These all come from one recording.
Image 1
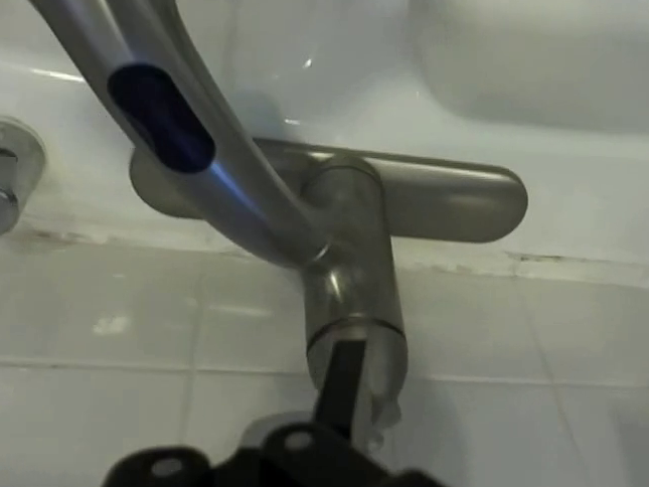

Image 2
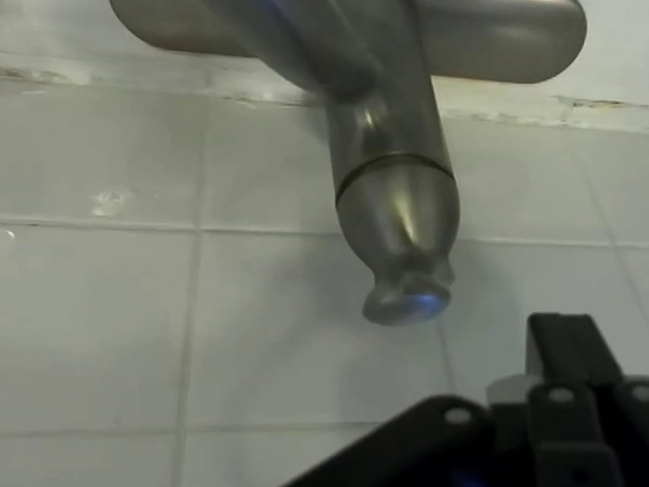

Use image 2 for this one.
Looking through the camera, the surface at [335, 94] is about 28.9 centimeters away.
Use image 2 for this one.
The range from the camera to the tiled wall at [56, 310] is 32.8 centimeters.
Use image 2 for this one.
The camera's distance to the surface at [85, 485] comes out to 27.4 centimeters.
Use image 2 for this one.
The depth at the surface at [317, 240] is 37.4 centimeters.
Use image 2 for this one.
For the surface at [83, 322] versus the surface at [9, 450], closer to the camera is the surface at [9, 450].
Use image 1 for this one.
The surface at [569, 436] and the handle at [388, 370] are 15.1 centimeters apart.
